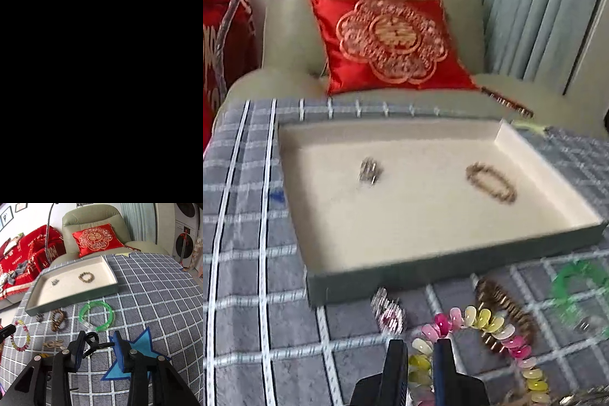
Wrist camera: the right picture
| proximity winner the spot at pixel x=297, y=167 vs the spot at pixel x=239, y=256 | The spot at pixel x=239, y=256. |
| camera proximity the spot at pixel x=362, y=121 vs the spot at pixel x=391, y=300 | The spot at pixel x=391, y=300. |
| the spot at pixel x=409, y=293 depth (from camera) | 23.5 centimeters. |
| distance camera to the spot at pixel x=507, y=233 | 30.4 centimeters. |
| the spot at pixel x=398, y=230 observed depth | 28.1 centimeters. |
